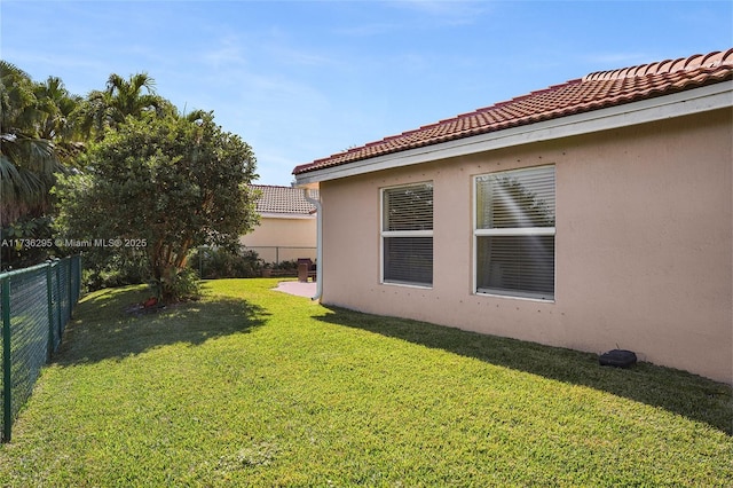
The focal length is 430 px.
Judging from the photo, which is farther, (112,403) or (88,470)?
(112,403)

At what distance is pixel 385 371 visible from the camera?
4.90m

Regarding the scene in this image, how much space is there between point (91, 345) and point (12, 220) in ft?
38.2

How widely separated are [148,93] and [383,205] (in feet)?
40.2

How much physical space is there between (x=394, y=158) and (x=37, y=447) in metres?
6.29

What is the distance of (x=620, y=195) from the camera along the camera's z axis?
5227 millimetres

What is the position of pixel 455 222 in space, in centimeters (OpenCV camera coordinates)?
(148, -35, 714)

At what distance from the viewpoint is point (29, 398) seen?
4473 mm

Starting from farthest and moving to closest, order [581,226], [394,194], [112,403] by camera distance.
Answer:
1. [394,194]
2. [581,226]
3. [112,403]

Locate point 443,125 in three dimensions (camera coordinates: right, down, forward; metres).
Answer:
(1.73, -2.65, 9.55)

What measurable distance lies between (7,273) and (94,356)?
2.76 metres

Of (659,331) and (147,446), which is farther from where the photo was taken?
(659,331)

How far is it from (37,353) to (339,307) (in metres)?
5.59

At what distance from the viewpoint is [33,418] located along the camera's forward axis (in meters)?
3.93

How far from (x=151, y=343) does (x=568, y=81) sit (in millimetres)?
9516

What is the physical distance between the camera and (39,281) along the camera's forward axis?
575 centimetres

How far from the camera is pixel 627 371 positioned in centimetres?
466

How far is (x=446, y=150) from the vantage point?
22.7 feet

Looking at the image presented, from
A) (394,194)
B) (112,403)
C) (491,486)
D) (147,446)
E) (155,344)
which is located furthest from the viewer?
(394,194)

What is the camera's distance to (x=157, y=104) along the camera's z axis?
1573 centimetres

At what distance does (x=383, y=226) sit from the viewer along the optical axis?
8602 millimetres

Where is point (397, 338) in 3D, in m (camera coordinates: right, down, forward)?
(0.48, 1.43, 6.44)
